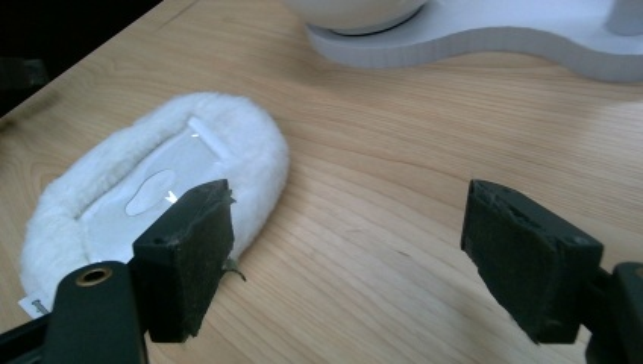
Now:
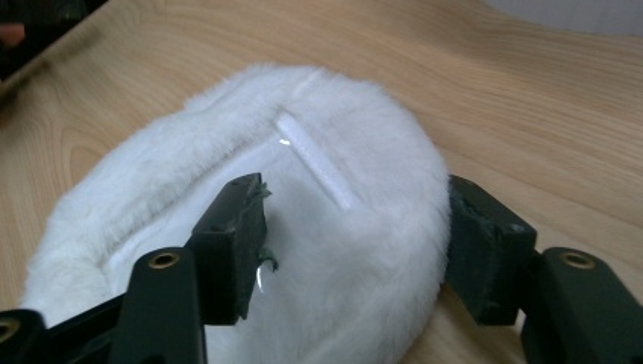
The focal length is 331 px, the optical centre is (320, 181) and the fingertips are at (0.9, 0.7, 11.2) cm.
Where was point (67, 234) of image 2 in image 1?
[53, 202]
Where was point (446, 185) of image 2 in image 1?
[278, 142]
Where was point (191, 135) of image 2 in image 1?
[135, 134]
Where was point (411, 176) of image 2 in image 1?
[259, 139]
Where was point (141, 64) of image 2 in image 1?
[97, 113]
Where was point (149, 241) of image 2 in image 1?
[107, 204]
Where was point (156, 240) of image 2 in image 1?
[112, 204]
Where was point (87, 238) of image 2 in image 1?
[66, 202]
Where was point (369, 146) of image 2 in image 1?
[239, 127]
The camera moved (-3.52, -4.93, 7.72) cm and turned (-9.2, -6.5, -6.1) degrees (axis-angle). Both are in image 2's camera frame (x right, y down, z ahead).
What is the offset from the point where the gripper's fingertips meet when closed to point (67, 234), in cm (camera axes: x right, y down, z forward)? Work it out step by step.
Match in image 1: (53, 202)
Lens distortion: small
Corrected for the turn = (53, 202) rotated by (9.2, 6.5, 6.1) degrees = (110, 125)
Disparity in y = 125 - 234 = -109 px
Pixels from centre = 125 - 181 = -56 px
Depth = (focal length * move down - pixels from centre * move ahead) / disparity = (331 * (-4.93) - (-56) * 7.72) / (-109) = (-1631.83 - (-432.32)) / (-109) = -1199.51 / (-109) = 11.0 cm
Right of the camera = (x - centre x) * depth / focal length = (67 - 320) * 11.0 / 331 = -8.4 cm
Down from the camera = (y - centre y) * depth / focal length = (234 - 181) * 11.0 / 331 = 1.8 cm
From the fingertips = (right, down, depth) - fingertips = (-8.4, 1.8, 11.0) - (0.9, 0.7, 11.2) = (-9.3, 1.1, -0.2) cm
Would the fingertips close on that exact spot? no
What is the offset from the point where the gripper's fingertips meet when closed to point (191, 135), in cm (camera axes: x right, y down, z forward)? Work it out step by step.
Match in image 1: (135, 134)
Lens distortion: small
Corrected for the turn = (135, 134) rotated by (9.2, 6.5, 6.1) degrees = (184, 65)
Disparity in y = 65 - 135 = -70 px
Pixels from centre = 65 - 181 = -116 px
Depth = (focal length * move down - pixels from centre * move ahead) / disparity = (331 * (-4.93) - (-116) * 7.72) / (-70) = (-1631.83 - (-895.52)) / (-70) = -736.31 / (-70) = 10.5 cm
Right of the camera = (x - centre x) * depth / focal length = (191 - 320) * 10.5 / 331 = -4.1 cm
Down from the camera = (y - centre y) * depth / focal length = (135 - 181) * 10.5 / 331 = -1.5 cm
From the fingertips = (right, down, depth) - fingertips = (-4.1, -1.5, 10.5) - (0.9, 0.7, 11.2) = (-5.0, -2.2, -0.7) cm
Would the fingertips close on that exact spot? no
